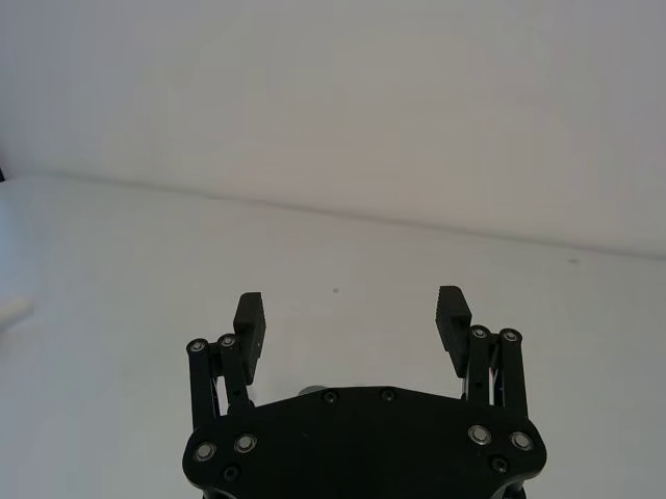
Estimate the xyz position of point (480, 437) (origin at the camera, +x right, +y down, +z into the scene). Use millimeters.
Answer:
(38, 49, 106)

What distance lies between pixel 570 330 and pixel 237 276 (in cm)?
34.4

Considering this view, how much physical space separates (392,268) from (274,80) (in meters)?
0.260

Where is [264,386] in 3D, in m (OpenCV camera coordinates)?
(-0.057, 0.111, 0.330)

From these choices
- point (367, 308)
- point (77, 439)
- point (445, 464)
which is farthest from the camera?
point (367, 308)

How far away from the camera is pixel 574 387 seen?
0.340m

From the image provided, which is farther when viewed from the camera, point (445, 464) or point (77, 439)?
point (77, 439)

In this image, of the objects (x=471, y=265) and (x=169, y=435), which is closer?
(x=169, y=435)

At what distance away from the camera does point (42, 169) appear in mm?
640

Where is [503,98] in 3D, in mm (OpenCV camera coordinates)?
(178, -161, 431)

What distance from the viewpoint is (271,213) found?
55.9 centimetres

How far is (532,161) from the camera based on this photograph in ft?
1.511

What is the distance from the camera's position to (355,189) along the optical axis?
0.533 m

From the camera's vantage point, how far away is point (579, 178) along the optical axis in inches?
18.07

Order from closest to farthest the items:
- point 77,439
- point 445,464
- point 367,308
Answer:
point 445,464
point 77,439
point 367,308

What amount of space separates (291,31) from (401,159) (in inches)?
7.43

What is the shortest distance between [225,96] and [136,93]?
0.413ft

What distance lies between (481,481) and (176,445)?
0.834 ft

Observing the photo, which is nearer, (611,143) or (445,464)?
(445,464)

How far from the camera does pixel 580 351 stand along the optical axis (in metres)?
0.373

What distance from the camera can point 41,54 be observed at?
0.529 metres

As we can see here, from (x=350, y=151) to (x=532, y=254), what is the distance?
25.8 cm

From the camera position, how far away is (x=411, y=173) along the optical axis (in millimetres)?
502
